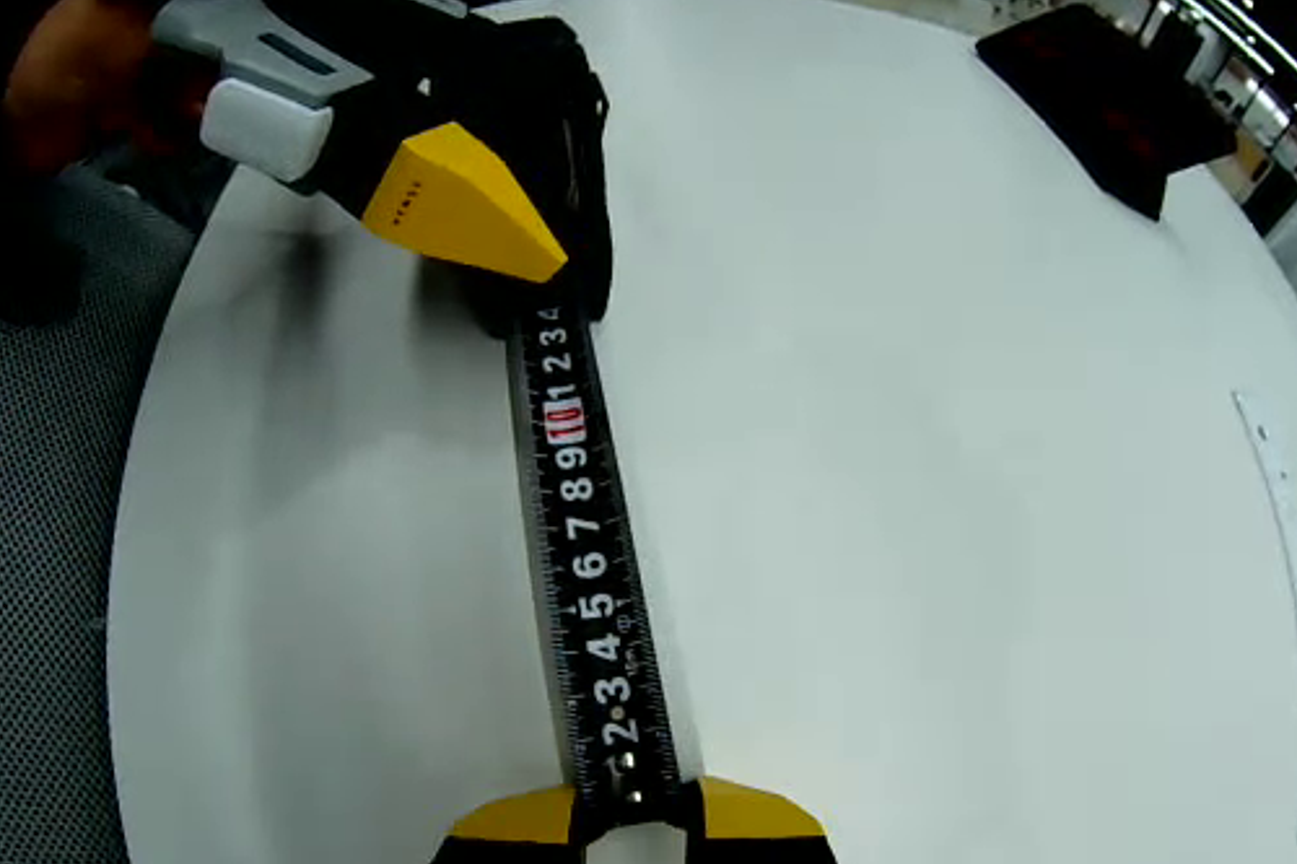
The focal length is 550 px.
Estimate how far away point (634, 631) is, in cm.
11.8
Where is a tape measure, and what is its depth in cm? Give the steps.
Pixel: (592, 613)
Endpoints: (535, 579), (634, 559)
Span in the image = sqrt((634 - 535)^2 + (579 - 559)^2) = 101 px
Real span ≈ 2.3 cm
Depth = focal length * real span / span in the image = 550 * 2.3 / 101 = 12.5 cm
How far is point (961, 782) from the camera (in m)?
0.12
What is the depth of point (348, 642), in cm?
13.7
